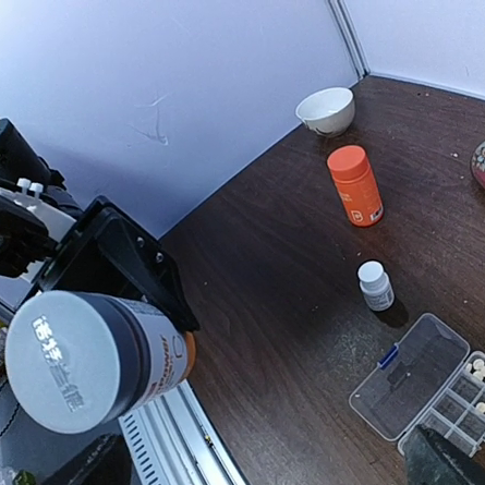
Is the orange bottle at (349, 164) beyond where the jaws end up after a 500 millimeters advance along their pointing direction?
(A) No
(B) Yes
(A) No
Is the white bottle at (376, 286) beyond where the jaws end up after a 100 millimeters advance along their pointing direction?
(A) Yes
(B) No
(A) Yes
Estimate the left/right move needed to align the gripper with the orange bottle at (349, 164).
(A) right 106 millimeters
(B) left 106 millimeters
(A) right 106 millimeters
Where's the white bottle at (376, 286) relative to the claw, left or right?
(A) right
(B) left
(A) right
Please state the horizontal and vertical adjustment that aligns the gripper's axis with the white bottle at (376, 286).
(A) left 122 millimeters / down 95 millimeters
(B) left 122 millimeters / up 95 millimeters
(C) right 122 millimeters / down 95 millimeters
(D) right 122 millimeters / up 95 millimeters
(C) right 122 millimeters / down 95 millimeters
